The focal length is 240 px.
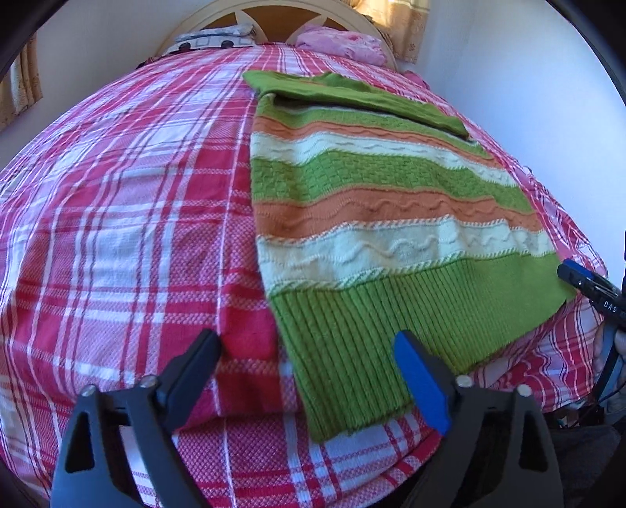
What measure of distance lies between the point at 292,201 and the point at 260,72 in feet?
1.066

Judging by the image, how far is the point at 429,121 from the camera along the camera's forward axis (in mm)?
296

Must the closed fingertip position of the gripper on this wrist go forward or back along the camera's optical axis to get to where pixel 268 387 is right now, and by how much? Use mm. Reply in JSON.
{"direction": "back", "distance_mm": 29}

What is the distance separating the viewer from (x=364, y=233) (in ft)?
0.489

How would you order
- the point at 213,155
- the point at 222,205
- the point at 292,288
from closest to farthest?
the point at 292,288 → the point at 222,205 → the point at 213,155

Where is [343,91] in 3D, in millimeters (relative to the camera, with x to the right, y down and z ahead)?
(58, -274, 298)

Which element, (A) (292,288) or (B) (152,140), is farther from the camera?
(B) (152,140)

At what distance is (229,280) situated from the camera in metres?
0.126

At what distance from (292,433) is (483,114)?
228.2cm

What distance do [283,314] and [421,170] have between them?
18.4 cm

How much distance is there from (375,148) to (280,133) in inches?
3.74

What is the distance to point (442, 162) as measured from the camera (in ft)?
0.723

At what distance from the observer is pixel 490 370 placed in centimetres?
14.8

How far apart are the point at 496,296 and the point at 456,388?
0.135 m

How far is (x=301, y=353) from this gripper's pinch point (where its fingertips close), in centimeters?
2.5

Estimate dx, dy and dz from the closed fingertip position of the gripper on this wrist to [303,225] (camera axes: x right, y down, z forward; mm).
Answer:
(-2, -62, 23)

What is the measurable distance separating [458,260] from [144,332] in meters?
0.213

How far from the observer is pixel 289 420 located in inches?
4.25

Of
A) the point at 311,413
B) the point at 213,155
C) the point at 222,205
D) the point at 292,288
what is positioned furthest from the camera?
the point at 213,155

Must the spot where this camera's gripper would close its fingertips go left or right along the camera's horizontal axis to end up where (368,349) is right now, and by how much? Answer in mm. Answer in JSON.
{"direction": "right", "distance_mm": 32}

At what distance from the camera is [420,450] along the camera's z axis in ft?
0.360

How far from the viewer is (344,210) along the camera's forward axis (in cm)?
15.8

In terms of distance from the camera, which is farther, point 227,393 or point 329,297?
point 329,297

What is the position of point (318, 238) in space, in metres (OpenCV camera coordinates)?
(0.008, -0.018, 0.148)

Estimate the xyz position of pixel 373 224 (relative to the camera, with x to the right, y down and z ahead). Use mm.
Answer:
(45, -28, 155)

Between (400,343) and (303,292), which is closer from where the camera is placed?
(400,343)

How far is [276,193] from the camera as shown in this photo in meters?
0.164
